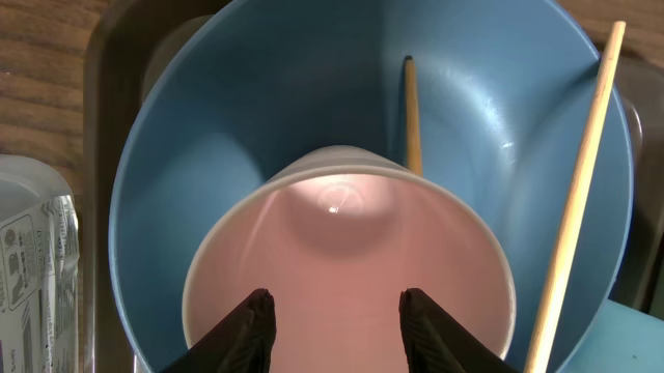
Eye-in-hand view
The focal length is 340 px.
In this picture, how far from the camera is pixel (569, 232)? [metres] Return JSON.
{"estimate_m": 0.132}
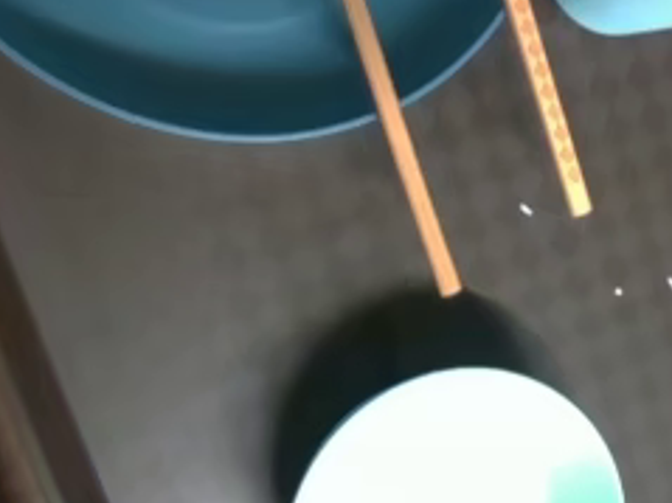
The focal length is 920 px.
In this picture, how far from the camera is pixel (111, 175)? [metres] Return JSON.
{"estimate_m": 0.322}
